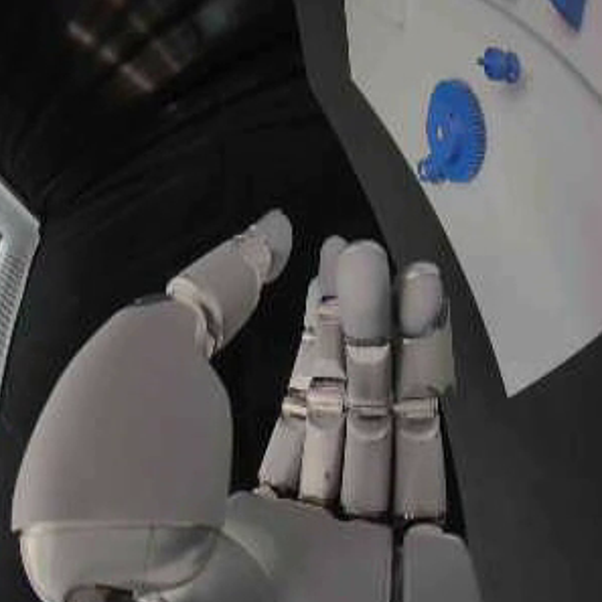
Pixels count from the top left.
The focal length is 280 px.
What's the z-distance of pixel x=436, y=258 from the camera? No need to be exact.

That's 28 cm.

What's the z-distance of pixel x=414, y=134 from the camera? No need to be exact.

That's 25 cm.

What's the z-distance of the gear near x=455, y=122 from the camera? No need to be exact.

That's 16 cm.

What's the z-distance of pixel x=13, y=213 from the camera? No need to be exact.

That's 114 cm.

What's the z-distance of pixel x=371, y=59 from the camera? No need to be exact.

That's 29 cm.

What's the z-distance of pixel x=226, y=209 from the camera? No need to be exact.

That's 97 cm.

